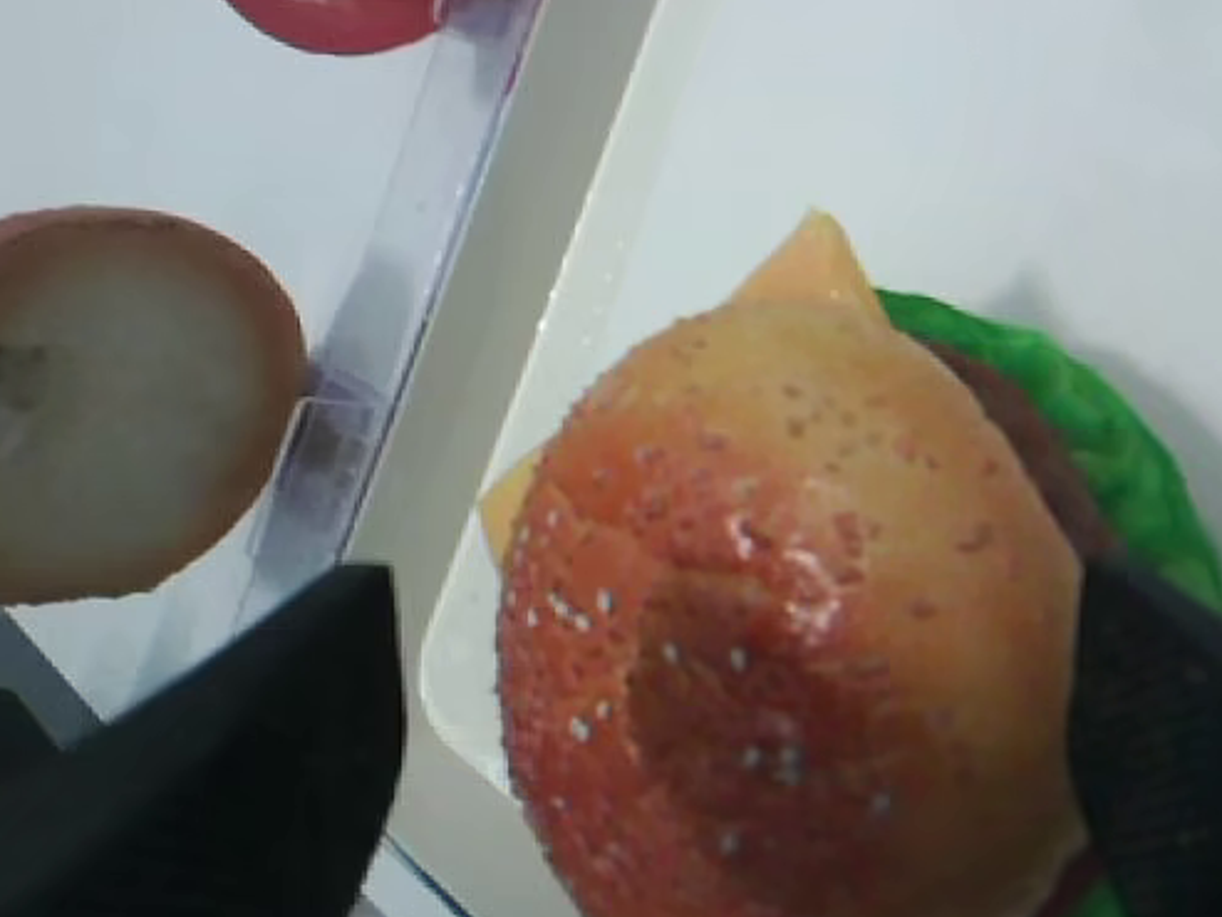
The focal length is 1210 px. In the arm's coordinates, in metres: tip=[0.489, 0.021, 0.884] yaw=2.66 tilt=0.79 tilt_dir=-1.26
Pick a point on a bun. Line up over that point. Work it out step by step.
Bun: pixel (122, 355)
Where the gripper would land: (798, 632)
Offset right in the picture ≈ -0.196 m
Offset up in the picture ≈ 0.052 m
Picture right, in the arm's axes = (cos(yaw), sin(yaw)) = (cos(2.66), sin(2.66)) = (-0.886, 0.463)
Picture up, in the arm's axes = (-sin(yaw), cos(yaw)) = (-0.463, -0.886)
Move = offset right * picture right + offset up * picture up = -0.196 * (-0.886, 0.463) + 0.052 * (-0.463, -0.886) = (0.150, -0.137) m
Goal = tip + move = (0.489, 0.021) + (0.150, -0.137) = (0.639, -0.116) m
Length of the move = sqrt(0.150^2 + (-0.137)^2) = 0.203 m
Lined up before the move (within 0.02 m)? 0.203 >= 0.02, so no
